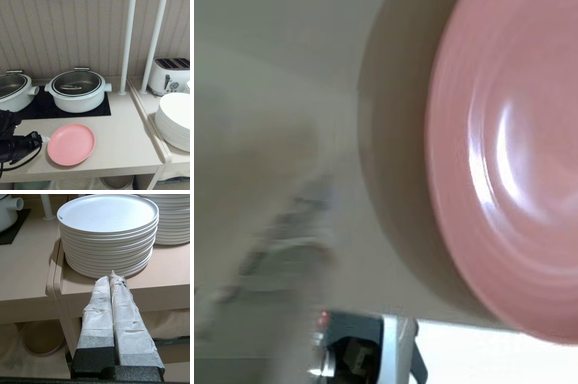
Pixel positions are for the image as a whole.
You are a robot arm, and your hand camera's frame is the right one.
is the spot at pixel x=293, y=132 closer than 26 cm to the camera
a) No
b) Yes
b
